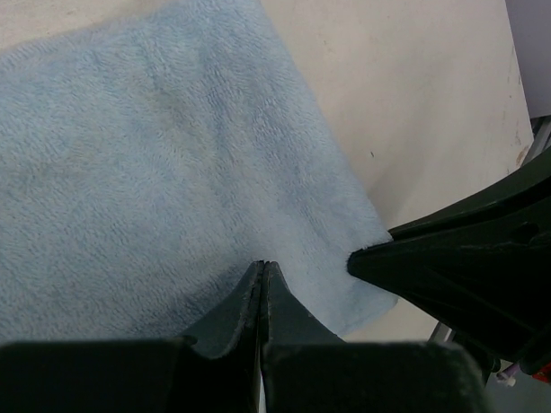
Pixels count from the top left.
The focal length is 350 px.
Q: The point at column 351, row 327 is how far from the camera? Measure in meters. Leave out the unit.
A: 0.195
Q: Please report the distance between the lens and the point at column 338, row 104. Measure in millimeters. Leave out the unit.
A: 210
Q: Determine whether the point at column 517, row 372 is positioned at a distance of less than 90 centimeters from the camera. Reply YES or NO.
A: YES.
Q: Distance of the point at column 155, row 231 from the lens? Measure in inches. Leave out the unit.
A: 5.2
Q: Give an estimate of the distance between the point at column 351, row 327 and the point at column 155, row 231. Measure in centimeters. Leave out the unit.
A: 12.2
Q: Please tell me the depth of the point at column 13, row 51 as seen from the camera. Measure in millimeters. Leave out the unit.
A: 112
